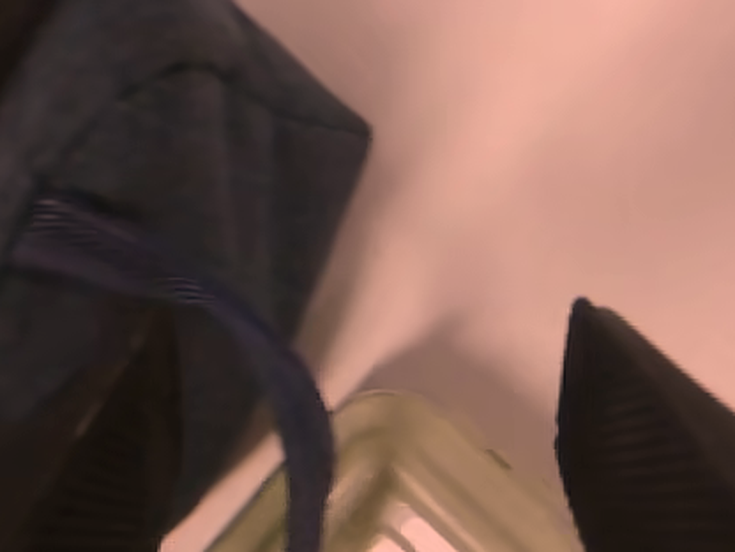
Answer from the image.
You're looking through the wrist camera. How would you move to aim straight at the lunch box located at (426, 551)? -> Right by 0.8 in / down by 5.9 in
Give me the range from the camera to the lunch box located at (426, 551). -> Approximately 11.1 in
